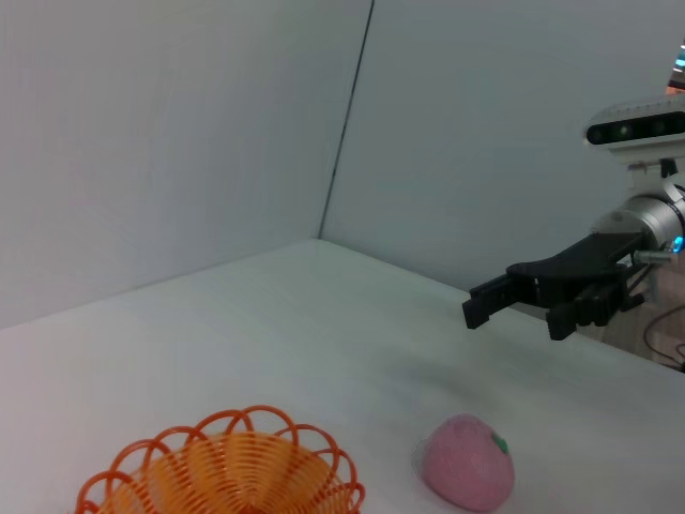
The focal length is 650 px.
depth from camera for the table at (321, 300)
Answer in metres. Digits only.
0.734
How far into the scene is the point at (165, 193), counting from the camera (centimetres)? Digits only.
63.4
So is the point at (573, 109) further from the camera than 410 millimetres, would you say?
Yes
